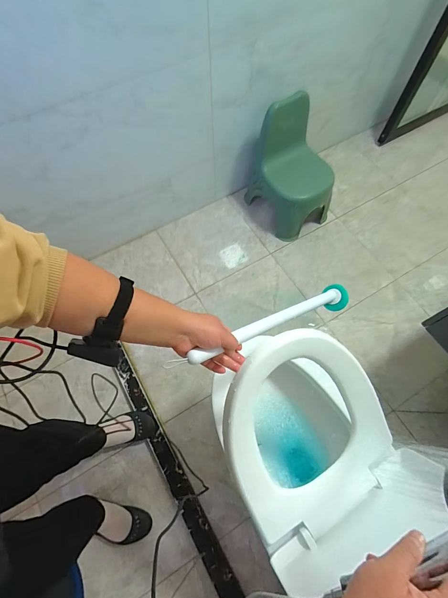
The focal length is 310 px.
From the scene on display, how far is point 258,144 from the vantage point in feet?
4.097

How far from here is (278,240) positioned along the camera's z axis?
4.624ft

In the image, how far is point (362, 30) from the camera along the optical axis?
3.940 feet

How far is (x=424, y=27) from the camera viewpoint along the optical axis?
1.328 metres

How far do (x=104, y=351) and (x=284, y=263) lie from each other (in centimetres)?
107.1

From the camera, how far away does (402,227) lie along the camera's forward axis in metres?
1.466

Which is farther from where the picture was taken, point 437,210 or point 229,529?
point 437,210

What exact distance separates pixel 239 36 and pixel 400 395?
1337 mm

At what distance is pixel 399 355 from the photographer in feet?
3.970

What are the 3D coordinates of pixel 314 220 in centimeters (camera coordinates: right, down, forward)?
(43.0, -37.1, 145.5)

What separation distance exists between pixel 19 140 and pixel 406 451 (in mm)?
1342

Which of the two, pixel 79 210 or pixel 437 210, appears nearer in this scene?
pixel 79 210

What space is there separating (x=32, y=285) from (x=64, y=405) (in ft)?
3.292

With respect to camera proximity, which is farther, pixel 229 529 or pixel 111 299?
pixel 229 529

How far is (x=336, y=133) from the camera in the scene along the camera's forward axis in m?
1.580

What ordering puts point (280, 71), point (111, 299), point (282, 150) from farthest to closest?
point (282, 150) > point (280, 71) > point (111, 299)

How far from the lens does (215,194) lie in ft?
4.652

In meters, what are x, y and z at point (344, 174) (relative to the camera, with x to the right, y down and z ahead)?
(0.614, -0.633, 1.566)

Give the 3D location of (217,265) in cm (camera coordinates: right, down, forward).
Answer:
(-2.9, -15.0, 136.9)

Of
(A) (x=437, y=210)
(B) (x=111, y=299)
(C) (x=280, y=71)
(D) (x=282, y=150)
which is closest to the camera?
(B) (x=111, y=299)

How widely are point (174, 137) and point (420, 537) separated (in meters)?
1.209

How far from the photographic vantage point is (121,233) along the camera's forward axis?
4.362ft

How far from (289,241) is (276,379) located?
0.729 metres
